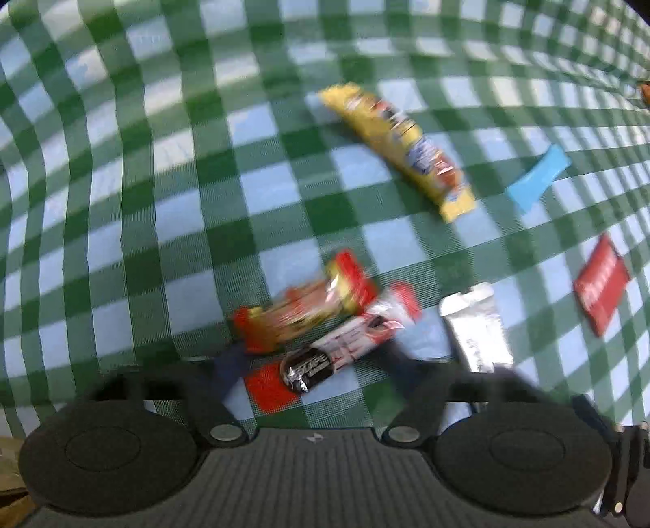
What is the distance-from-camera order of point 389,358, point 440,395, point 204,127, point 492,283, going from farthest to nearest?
point 204,127 → point 492,283 → point 389,358 → point 440,395

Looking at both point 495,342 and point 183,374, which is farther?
point 495,342

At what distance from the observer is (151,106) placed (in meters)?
0.182

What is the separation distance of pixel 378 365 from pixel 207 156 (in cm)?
16.7

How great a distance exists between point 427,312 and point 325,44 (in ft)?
0.717

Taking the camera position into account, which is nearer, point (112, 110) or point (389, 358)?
point (389, 358)

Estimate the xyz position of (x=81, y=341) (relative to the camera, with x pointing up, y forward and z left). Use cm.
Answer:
(-4.7, 15.0, 15.5)

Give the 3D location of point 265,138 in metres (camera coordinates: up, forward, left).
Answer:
(0.088, 0.187, 0.035)

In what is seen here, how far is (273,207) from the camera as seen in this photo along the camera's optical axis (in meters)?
0.173

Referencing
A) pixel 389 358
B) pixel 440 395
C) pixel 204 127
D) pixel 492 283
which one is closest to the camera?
pixel 440 395

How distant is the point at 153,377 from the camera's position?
79 millimetres

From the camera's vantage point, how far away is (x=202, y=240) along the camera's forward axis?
168 millimetres

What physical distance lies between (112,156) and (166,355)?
0.522 ft

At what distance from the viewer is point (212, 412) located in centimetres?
6.6

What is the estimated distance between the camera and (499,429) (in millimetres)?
53

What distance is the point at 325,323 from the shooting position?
0.509 feet

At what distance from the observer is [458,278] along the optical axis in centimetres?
16.2

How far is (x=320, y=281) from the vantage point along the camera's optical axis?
15.8 cm

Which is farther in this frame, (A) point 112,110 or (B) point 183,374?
(A) point 112,110

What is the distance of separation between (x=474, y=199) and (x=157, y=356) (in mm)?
219

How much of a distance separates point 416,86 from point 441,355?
200mm

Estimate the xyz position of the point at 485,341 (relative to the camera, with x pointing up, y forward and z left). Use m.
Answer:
(-0.041, 0.151, -0.097)
